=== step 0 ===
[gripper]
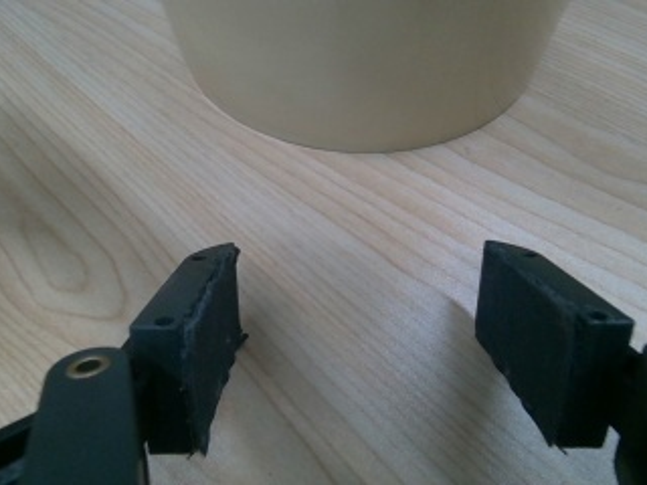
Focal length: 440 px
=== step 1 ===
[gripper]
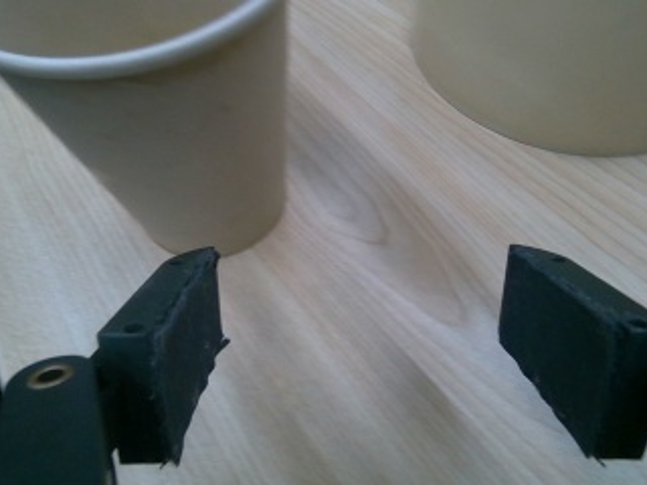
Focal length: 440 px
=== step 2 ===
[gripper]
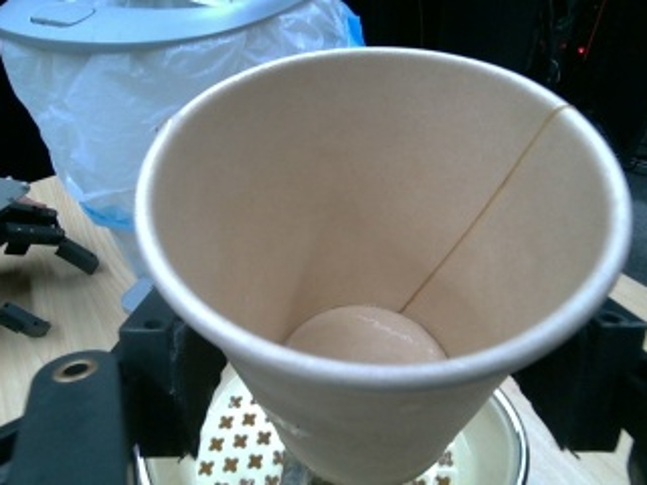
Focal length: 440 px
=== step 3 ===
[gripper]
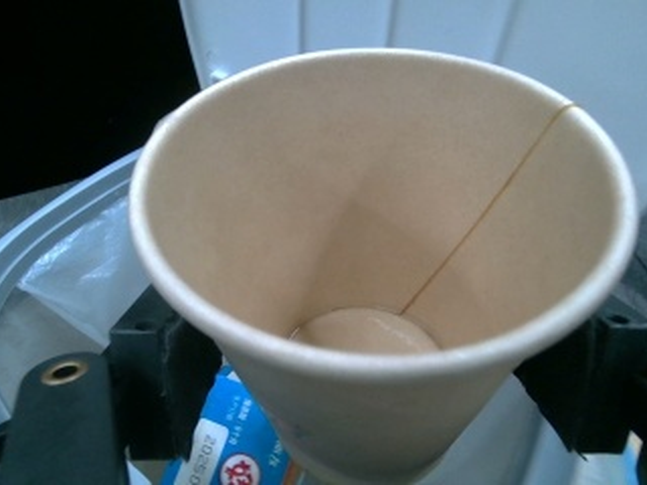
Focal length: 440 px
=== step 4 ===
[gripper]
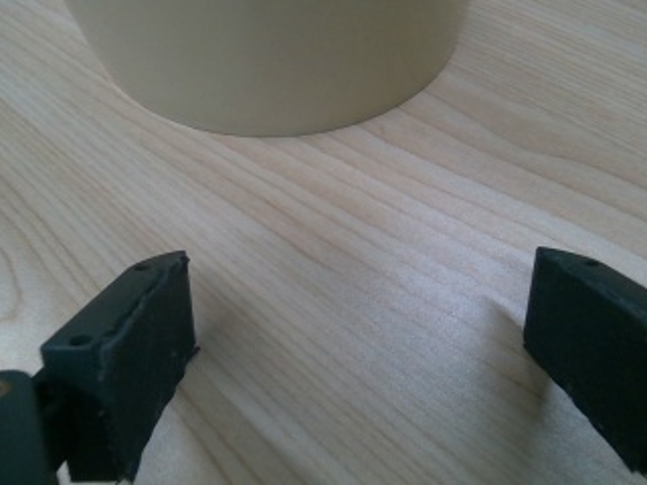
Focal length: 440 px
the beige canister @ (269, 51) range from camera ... 10.8 centimetres
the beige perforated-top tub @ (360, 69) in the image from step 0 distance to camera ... 11.2 centimetres
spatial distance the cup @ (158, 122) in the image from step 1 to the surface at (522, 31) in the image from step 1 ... 12.0 centimetres
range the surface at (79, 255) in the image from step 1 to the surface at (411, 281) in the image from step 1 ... 11.0 centimetres
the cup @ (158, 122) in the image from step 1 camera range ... 8.7 centimetres
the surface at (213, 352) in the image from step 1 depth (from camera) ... 9.1 centimetres
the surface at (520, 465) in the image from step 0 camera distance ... 9.2 centimetres
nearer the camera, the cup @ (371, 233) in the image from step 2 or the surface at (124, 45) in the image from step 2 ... The cup @ (371, 233) in the image from step 2
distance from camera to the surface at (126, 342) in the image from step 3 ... 6.7 centimetres
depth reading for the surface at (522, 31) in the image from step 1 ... 14.1 centimetres
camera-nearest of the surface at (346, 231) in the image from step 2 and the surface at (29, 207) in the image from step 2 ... The surface at (346, 231) in the image from step 2
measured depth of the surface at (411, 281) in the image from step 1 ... 14.0 centimetres
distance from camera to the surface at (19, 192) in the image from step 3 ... 141.7 centimetres
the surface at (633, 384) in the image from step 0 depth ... 6.0 centimetres
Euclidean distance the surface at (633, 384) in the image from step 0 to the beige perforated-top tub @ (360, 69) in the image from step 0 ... 8.9 centimetres
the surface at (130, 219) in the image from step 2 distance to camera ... 29.6 centimetres
